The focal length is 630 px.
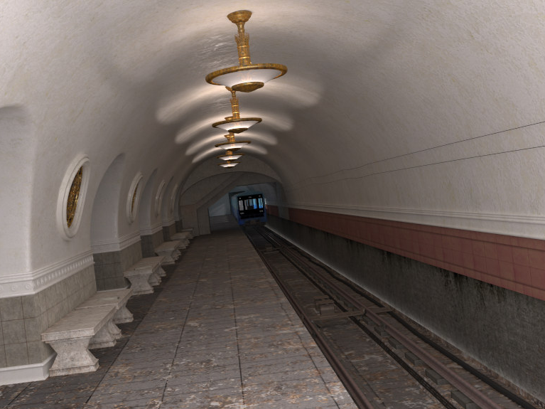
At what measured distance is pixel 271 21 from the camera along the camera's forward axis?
8.11m

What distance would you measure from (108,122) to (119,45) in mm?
2453

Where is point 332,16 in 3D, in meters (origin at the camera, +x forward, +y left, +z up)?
(7.60, -0.71, 2.25)

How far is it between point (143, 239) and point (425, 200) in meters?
10.7

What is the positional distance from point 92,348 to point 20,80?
430 centimetres

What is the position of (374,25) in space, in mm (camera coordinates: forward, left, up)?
(7405, -1183, 2091)

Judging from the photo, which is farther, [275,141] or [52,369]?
[275,141]

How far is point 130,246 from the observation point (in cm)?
1449

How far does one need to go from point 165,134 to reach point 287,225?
21.1 m

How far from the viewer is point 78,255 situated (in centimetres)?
932

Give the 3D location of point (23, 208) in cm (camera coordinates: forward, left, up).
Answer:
(692, 279, -5)

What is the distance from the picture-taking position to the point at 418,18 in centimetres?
662

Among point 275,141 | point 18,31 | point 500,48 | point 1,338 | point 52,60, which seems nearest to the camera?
point 18,31

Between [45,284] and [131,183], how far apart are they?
681 cm

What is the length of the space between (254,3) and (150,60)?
5.58ft

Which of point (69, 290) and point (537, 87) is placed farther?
point (69, 290)

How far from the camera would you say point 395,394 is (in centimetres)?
876

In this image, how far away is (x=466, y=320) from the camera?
9.66 metres

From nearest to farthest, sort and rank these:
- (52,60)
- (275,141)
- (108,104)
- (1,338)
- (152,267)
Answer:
(52,60) → (1,338) → (108,104) → (152,267) → (275,141)

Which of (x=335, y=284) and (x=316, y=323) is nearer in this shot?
(x=316, y=323)

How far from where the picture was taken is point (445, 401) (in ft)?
27.1

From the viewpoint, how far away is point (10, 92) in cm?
524

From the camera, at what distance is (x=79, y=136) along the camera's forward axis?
803cm
